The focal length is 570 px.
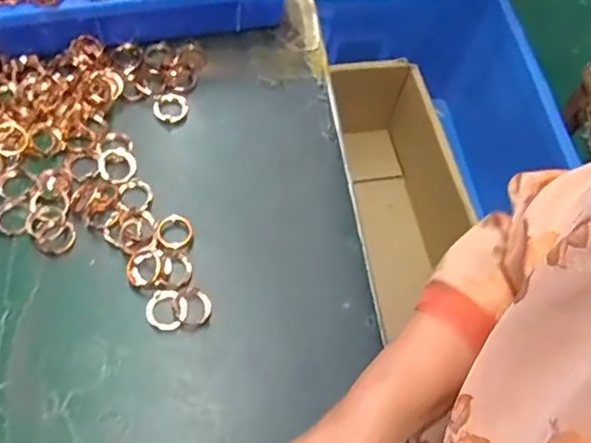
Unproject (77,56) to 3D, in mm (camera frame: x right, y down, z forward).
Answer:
(-185, -140, 482)

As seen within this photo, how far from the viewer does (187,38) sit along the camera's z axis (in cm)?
53.0

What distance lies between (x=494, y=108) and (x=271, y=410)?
0.610 m

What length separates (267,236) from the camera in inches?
17.88

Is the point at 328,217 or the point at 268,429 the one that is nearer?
the point at 268,429

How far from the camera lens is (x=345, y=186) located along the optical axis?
47.8 centimetres

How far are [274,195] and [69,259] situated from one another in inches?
6.56

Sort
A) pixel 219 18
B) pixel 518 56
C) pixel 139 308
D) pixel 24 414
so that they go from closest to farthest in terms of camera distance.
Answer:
pixel 24 414 < pixel 139 308 < pixel 219 18 < pixel 518 56

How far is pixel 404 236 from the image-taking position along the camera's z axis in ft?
2.924

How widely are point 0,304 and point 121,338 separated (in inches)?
3.44

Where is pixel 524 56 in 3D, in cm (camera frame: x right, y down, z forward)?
(31.7, -22.9, 78.5)

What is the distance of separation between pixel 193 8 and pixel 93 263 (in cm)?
23.9

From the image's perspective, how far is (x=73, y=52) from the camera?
48.2 centimetres

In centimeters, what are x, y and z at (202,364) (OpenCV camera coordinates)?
(-6.5, 10.0, 39.6)

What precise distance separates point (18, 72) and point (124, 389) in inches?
10.91

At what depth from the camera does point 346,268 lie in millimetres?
443

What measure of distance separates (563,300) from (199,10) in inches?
15.47

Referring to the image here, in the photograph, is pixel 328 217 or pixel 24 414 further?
pixel 328 217

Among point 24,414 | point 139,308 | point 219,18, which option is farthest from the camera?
point 219,18

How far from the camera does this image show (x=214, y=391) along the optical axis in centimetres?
38.9

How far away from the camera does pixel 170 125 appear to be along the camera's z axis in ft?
1.606

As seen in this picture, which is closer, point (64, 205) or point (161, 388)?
point (161, 388)

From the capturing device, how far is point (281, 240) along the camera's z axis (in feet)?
1.483
